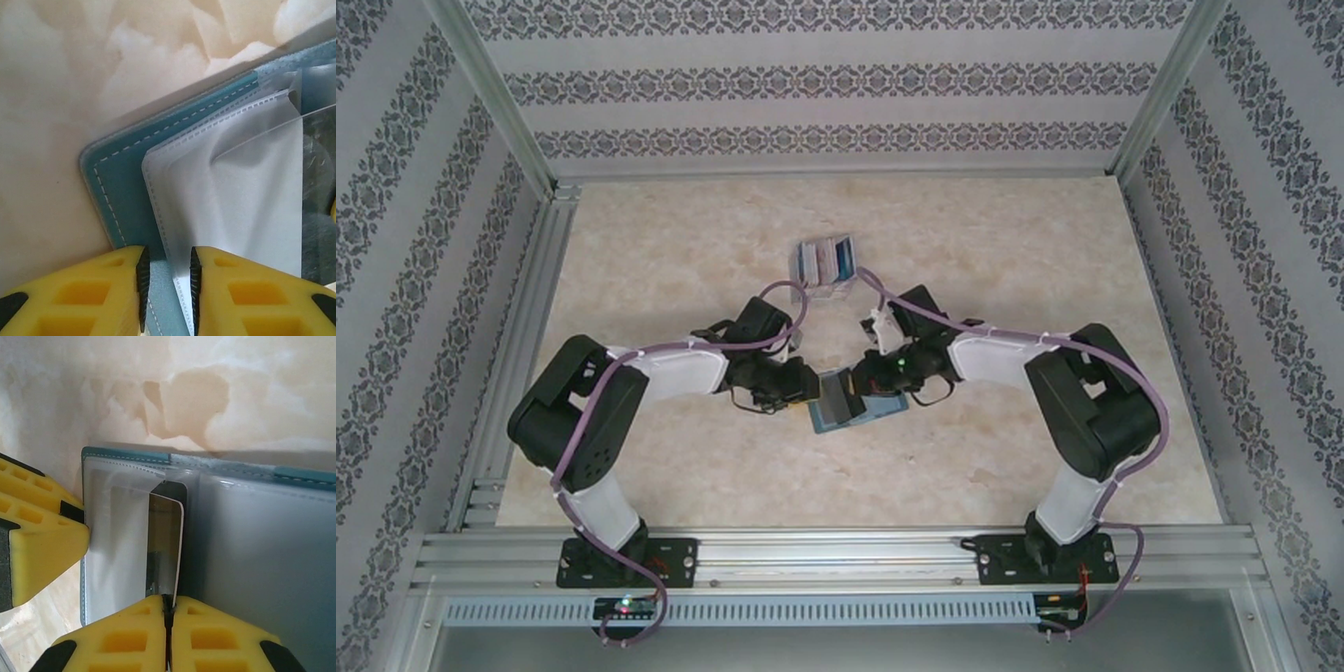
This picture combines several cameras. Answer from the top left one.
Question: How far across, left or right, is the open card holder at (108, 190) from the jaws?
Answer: Left: 0.015 meters.

